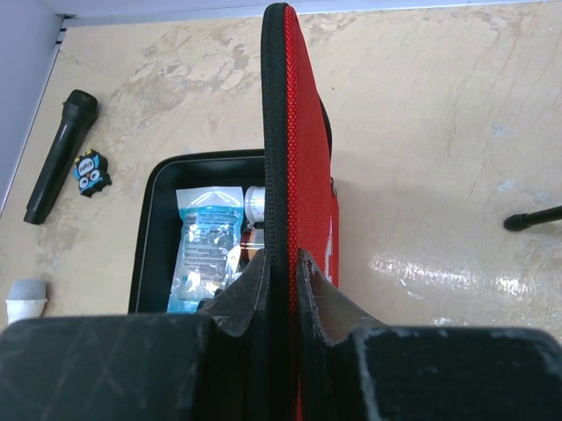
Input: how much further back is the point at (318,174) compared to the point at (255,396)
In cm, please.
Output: Taking the point at (255,396) as the reference, the point at (318,174) is farther away by 11.0cm.
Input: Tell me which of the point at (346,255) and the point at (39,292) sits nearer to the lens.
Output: Of the point at (346,255) and the point at (39,292), the one in front from the camera's view is the point at (346,255).
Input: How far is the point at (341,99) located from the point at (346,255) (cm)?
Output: Measured in 3D, the distance from the point at (341,99) to the point at (346,255) is 21.5cm.
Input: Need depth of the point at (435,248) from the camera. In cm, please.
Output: In camera coordinates, the point at (435,248) has a depth of 39.8cm.
